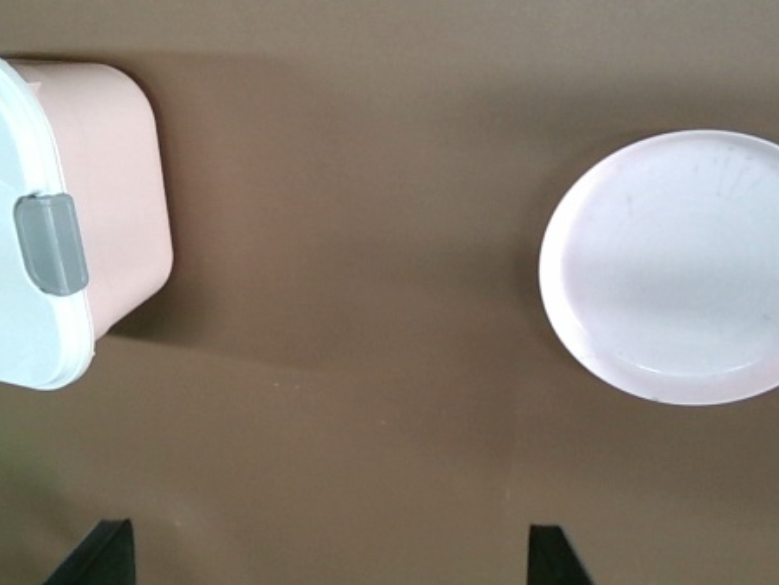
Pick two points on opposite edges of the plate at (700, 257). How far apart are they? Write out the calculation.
Real size ≈ 18.1 cm
Edge pixels: (700, 131), (700, 403)
Apparent size = 403 - 131 = 272 px
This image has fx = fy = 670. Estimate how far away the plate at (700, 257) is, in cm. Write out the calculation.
Depth = focal length × real size / apparent size = 670 × 18.1 / 272 = 44.6 cm
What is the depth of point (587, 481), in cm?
52.6
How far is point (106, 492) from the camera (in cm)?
75.2
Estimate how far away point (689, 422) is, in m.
0.476
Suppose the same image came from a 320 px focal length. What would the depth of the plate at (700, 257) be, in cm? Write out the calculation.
Depth = focal length × real size / apparent size = 320 × 18.1 / 272 = 21.3 cm
